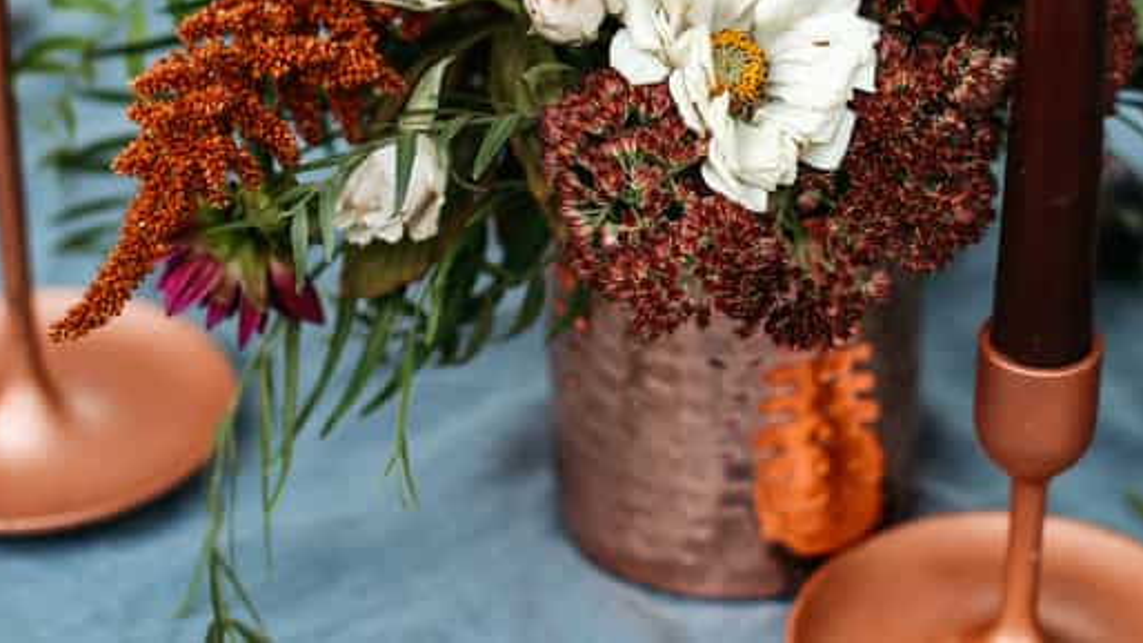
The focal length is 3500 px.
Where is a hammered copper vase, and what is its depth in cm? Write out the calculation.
Pixel: (703, 443)
Edge pixels: (557, 479), (917, 394)
Apparent size = sqrt((917 - 557)^2 + (479 - 394)^2) = 370 px
Actual size ≈ 8.7 cm
Distance = focal length * actual size / apparent size = 3500 * 8.7 / 370 = 82.3 cm
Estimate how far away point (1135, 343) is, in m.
0.946
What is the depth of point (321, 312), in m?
0.764
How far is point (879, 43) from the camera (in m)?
0.733
